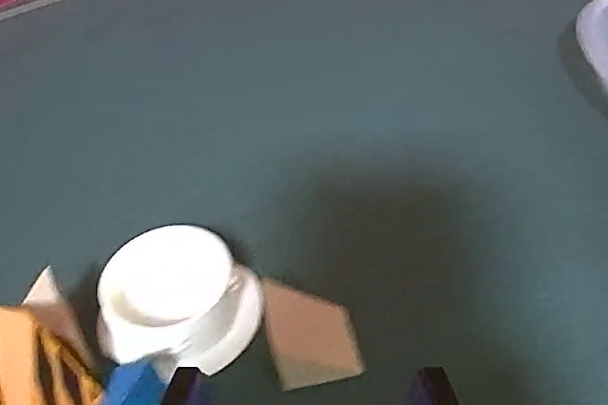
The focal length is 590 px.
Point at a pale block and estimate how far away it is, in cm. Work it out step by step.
Pixel: (313, 343)
Opposite edges: (300, 292), (323, 383)
Span in pixels = sqrt((323 - 300)^2 + (383 - 292)^2) = 94 px
Actual span: about 3.3 cm
Distance from the camera = focal length * actual span / span in pixels = 590 * 3.3 / 94 = 20.7 cm
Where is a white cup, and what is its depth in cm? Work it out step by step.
Pixel: (170, 288)
Opposite edges: (99, 305), (241, 276)
Span in pixels = sqrt((241 - 99)^2 + (305 - 276)^2) = 145 px
Actual span: about 5.3 cm
Distance from the camera = focal length * actual span / span in pixels = 590 * 5.3 / 145 = 21.6 cm
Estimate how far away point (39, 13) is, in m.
0.465
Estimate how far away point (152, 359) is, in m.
0.184
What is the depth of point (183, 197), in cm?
27.2
